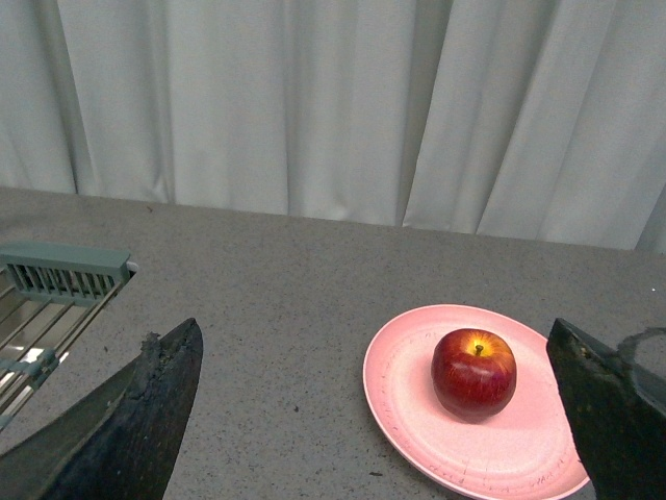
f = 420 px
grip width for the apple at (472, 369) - 75 millimetres.
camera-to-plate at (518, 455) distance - 373 millimetres.
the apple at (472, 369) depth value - 366 millimetres.
